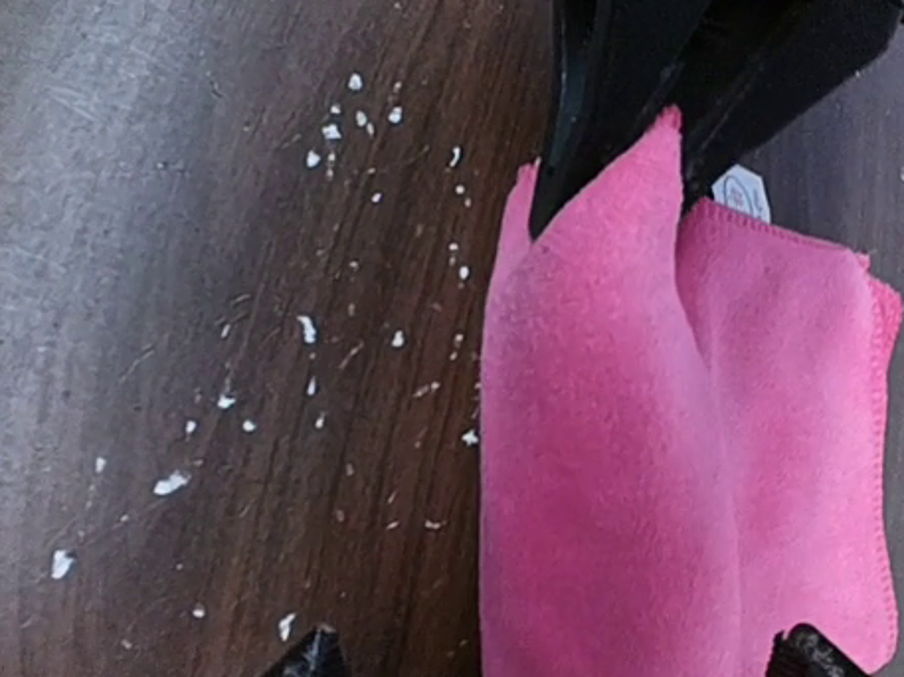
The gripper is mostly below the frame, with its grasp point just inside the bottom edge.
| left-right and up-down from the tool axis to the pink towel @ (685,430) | right: 0.9 in / up: 0.8 in |
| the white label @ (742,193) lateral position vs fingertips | right: 2.3 in |
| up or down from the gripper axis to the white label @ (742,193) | up |
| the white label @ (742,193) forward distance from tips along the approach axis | 5.6 in |
